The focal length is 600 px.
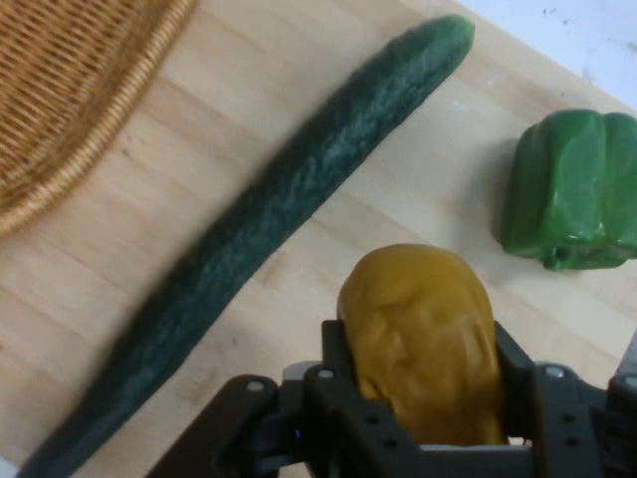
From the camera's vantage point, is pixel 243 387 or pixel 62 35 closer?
pixel 243 387

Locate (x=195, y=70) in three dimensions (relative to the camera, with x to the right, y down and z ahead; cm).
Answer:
(-7.0, -9.5, 34.1)

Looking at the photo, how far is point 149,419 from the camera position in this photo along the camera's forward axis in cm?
31.4

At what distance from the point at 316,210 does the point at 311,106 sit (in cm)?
6.1

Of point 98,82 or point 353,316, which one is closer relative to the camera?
point 353,316

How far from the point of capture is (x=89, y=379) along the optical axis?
31.4cm

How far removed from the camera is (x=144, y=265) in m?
0.324

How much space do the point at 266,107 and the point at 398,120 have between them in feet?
0.248

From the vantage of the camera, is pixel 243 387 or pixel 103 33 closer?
pixel 243 387

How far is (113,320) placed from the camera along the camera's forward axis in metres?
0.319

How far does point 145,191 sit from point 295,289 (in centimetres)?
9.7

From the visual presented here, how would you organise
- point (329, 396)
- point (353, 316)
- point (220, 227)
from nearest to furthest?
point (329, 396), point (353, 316), point (220, 227)

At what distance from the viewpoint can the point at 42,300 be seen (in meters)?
0.316

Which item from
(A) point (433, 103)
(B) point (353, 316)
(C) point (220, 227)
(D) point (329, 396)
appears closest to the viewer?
(D) point (329, 396)

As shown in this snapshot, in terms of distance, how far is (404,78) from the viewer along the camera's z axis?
320 millimetres

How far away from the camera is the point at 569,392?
117 mm

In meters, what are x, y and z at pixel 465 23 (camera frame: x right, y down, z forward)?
(0.081, -0.119, 0.337)

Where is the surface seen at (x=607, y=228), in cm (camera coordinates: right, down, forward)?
(14.3, -0.5, 30.2)

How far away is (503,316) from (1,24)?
12.62 inches

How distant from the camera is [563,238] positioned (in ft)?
0.997

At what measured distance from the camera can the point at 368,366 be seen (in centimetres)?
14.8

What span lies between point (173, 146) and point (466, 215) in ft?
0.556

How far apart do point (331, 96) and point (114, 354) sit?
0.600ft
